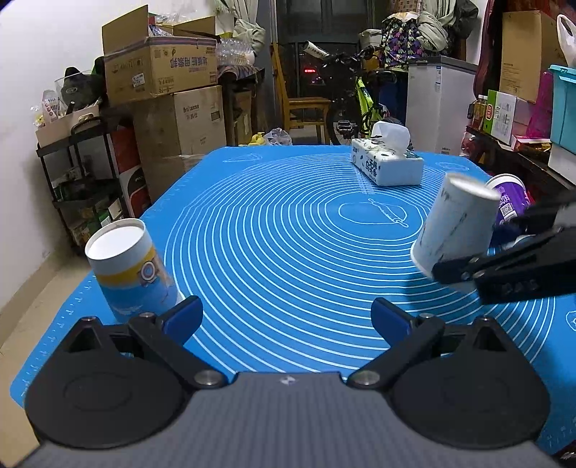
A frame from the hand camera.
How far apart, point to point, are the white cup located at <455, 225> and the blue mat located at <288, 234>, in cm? about 18.0 cm
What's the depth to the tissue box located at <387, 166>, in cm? about 38.2 cm
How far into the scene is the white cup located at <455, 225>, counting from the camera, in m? about 0.163 m
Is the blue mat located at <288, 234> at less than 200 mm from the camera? no
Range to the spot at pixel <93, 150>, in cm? about 84.4 cm
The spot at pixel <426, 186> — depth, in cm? about 40.7 cm
